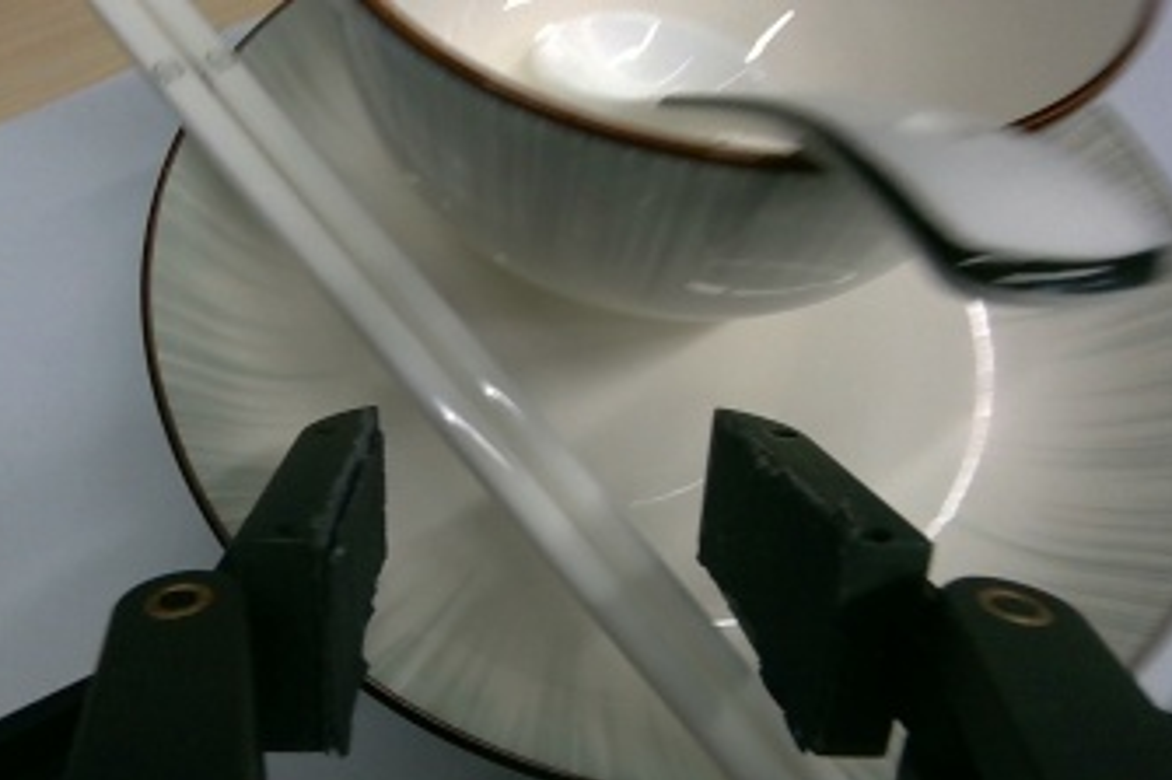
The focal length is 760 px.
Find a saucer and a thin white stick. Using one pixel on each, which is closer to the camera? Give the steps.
Saucer: pixel (1023, 414), depth ≈ 13.9 cm
Thin white stick: pixel (509, 445), depth ≈ 9.7 cm
Depths: 9.7 < 13.9
Closer: thin white stick
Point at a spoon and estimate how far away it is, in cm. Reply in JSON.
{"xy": [1012, 215], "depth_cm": 5.5}
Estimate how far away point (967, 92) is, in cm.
11.5
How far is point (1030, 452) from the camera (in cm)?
13.4
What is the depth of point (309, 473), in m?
0.08
